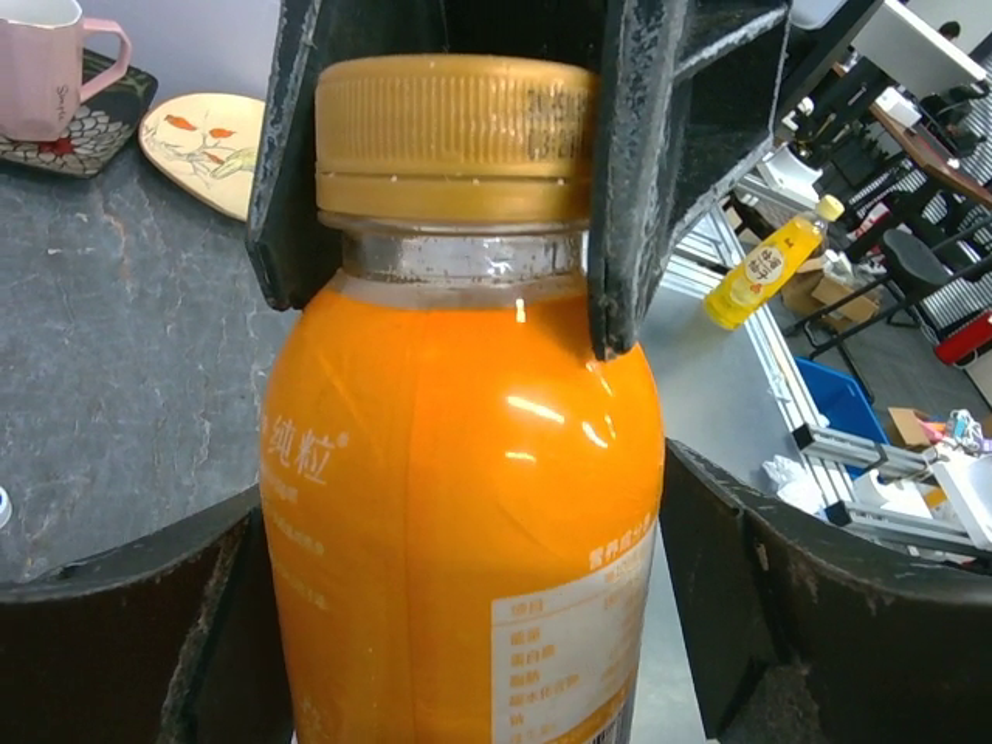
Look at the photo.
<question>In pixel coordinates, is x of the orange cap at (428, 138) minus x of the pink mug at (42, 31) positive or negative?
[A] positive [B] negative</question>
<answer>A</answer>
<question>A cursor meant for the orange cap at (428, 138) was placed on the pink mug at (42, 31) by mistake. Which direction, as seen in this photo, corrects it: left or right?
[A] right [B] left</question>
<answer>A</answer>
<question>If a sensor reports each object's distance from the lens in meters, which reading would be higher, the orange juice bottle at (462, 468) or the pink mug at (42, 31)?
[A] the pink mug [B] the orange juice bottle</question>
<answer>A</answer>
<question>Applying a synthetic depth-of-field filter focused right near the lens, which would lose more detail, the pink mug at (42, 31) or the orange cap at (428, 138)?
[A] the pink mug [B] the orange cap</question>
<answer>A</answer>
